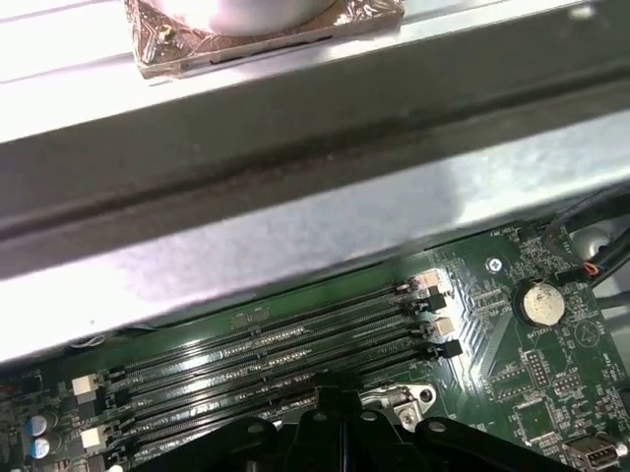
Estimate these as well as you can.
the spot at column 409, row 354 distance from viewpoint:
0.18 m
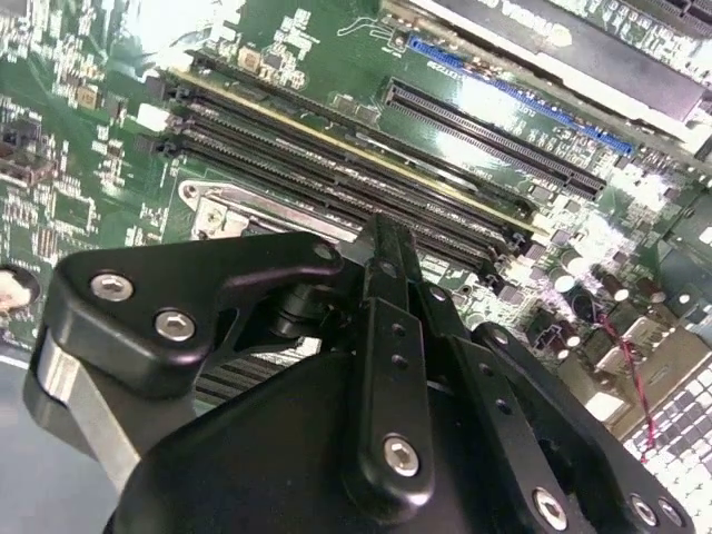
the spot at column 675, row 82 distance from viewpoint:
0.09 m
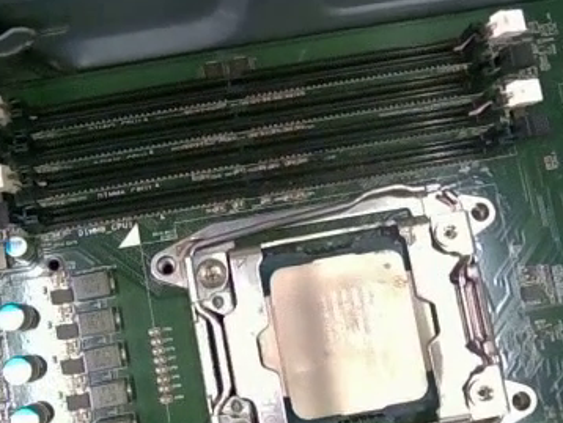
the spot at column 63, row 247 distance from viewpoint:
0.18 m
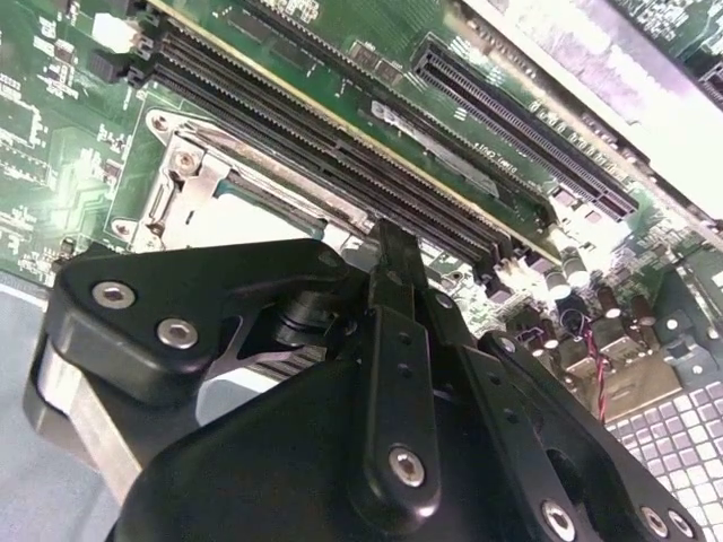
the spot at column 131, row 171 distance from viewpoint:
0.17 m
